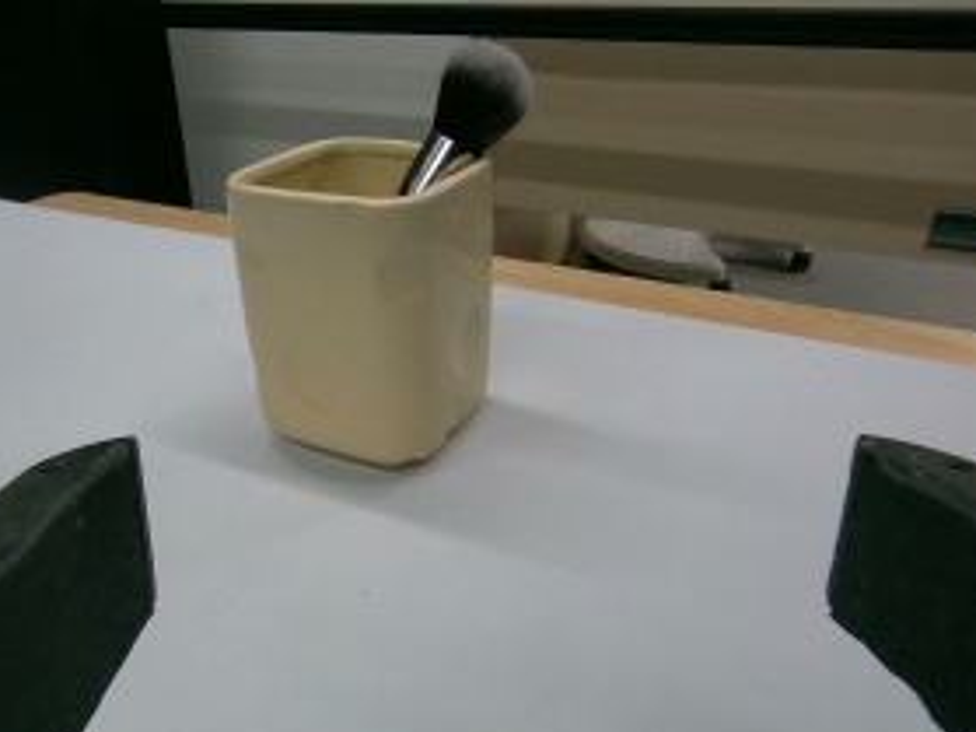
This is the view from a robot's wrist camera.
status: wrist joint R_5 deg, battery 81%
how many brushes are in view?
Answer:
There is one brush.
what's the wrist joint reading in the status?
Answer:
The wrist joint reads R_5 deg.
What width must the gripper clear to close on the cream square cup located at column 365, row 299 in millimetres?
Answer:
About 95 millimeters
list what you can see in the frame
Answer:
A cream square cup with a makeup brush in it on a table, two dark gripper fingers, and part of what looks like a chair base in the background.
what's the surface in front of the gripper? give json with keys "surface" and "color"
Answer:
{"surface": "tabletop", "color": "white"}
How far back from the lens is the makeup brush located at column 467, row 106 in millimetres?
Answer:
About 275 millimeters
